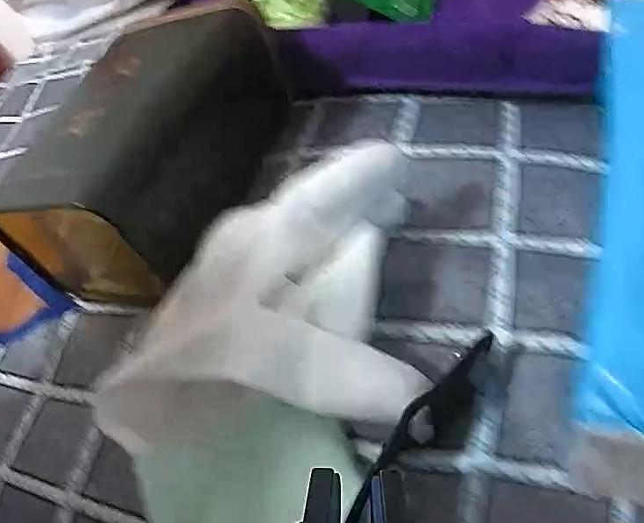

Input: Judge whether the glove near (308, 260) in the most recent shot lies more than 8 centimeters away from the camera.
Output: yes
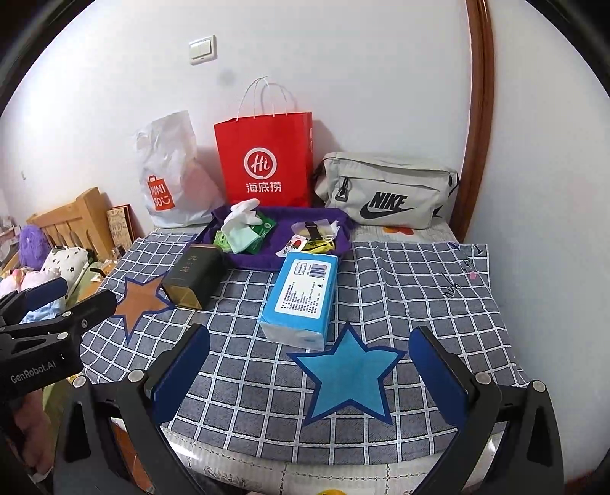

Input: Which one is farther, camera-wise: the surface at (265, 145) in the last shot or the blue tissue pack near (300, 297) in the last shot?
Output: surface at (265, 145) in the last shot
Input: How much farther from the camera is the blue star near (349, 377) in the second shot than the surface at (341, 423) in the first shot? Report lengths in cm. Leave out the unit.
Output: 14.6
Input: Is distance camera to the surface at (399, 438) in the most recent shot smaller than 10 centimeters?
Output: no
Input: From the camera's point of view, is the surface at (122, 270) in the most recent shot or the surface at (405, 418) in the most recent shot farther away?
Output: surface at (122, 270) in the most recent shot
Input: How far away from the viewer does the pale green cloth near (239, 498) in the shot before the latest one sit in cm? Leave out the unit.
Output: 13.5
